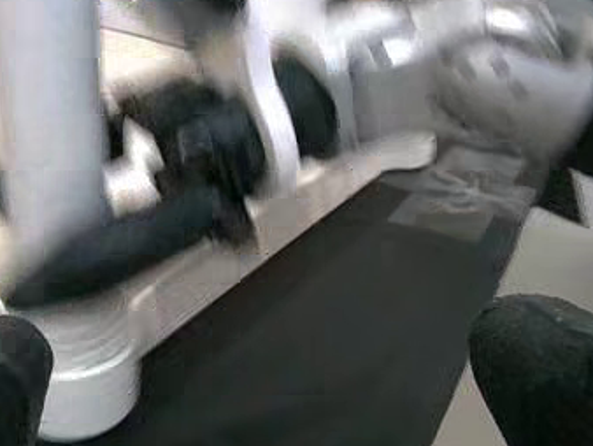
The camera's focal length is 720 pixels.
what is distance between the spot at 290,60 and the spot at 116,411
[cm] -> Straight line: 16.0 centimeters.
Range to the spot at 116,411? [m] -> The spot at 116,411 sits about 0.292 meters away.
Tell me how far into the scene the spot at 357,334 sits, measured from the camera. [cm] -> About 38.0 centimeters.
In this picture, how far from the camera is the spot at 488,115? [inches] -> It's roughly 10.8 inches from the lens.
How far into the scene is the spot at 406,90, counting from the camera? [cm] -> That's 27.2 centimeters.
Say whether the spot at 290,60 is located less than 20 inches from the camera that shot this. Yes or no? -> Yes
